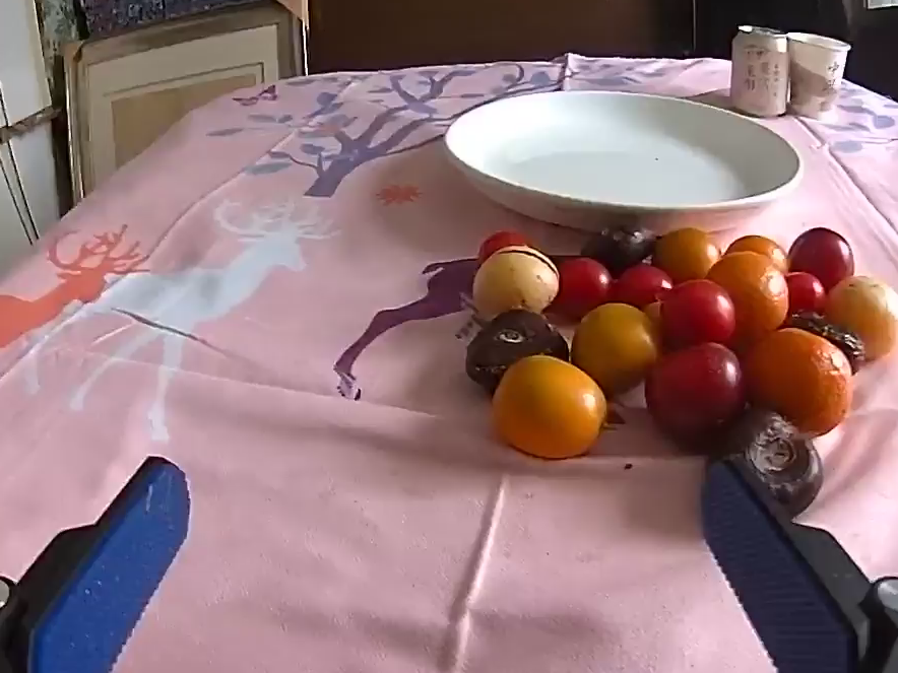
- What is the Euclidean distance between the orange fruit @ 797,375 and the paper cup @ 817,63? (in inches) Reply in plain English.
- About 19.8 inches, straight-line.
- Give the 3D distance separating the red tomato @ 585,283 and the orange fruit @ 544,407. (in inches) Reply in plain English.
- About 3.7 inches apart.
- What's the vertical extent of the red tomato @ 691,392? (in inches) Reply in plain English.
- It stands 1.2 inches high.
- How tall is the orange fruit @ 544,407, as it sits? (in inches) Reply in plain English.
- I'd say 1.1 inches.
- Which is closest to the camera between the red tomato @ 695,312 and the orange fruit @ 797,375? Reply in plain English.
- The orange fruit, it seems.
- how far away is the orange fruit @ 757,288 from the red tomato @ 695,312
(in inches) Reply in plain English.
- ~1.5 inches
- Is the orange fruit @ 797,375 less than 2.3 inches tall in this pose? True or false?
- True.
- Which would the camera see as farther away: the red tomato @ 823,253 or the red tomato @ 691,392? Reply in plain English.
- The farther one is the red tomato @ 823,253.
